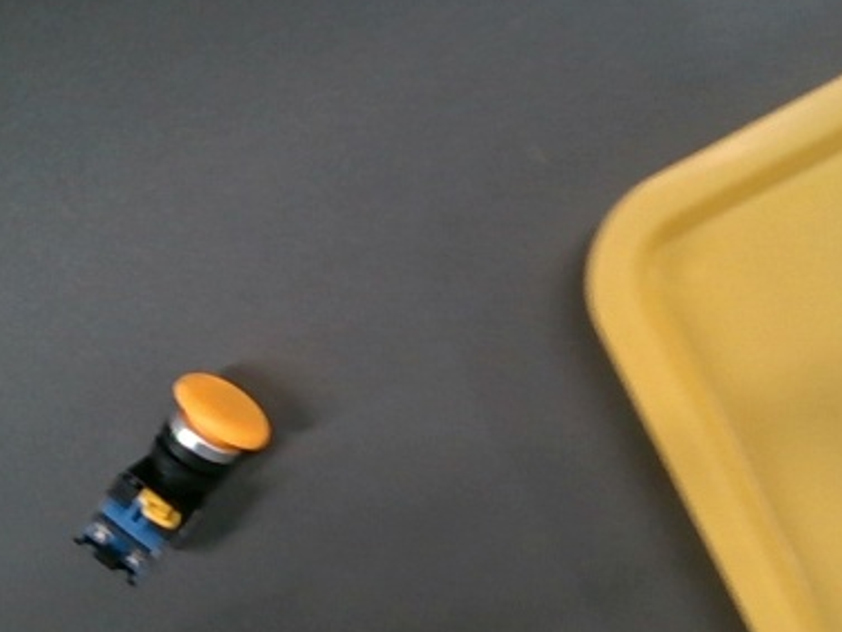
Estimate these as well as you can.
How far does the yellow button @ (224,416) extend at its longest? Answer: Looks like 4.0 cm.
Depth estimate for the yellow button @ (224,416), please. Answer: Somewhere near 31.7 cm.
